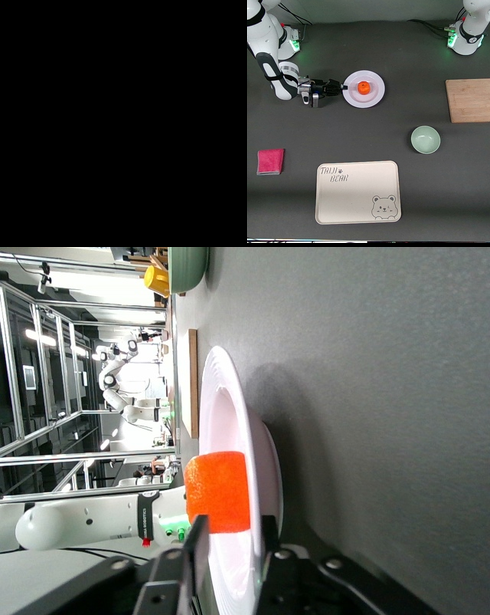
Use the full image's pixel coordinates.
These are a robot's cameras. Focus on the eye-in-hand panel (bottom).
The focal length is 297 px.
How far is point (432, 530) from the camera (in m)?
0.09
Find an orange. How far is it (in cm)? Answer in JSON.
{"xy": [218, 492], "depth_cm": 19.1}
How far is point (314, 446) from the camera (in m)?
0.15
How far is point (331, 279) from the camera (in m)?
0.13
